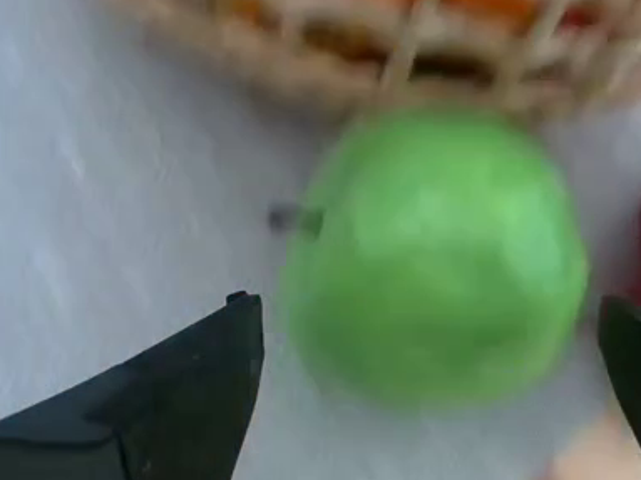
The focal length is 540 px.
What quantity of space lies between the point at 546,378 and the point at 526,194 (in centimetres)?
8.0

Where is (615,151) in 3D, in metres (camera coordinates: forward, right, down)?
(0.224, 0.130, -0.039)

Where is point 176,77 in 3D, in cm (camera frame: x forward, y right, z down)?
(22.5, -5.7, -6.5)

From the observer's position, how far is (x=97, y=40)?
0.757 feet

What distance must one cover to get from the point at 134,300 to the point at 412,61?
0.377 feet

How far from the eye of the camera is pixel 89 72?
0.223 meters

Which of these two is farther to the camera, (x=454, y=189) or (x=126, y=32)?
(x=126, y=32)

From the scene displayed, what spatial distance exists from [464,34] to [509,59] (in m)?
0.015

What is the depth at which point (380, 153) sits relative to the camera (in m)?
0.140

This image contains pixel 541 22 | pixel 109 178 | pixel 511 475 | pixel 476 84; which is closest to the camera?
pixel 541 22

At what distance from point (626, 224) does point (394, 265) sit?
135 mm

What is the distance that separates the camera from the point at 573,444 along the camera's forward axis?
0.553 ft

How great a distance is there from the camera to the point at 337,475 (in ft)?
0.532

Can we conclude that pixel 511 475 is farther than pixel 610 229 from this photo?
No

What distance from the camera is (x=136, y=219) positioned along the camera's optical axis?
0.642ft

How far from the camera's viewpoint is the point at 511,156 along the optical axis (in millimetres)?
135

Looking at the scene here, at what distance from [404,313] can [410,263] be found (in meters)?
0.012

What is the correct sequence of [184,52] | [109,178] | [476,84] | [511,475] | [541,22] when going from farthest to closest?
1. [184,52]
2. [109,178]
3. [511,475]
4. [476,84]
5. [541,22]

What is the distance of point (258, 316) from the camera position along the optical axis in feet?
0.338

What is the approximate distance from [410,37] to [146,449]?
10.0 cm

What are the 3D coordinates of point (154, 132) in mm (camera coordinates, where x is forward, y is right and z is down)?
(212, -61, -40)

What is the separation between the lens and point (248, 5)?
133 millimetres
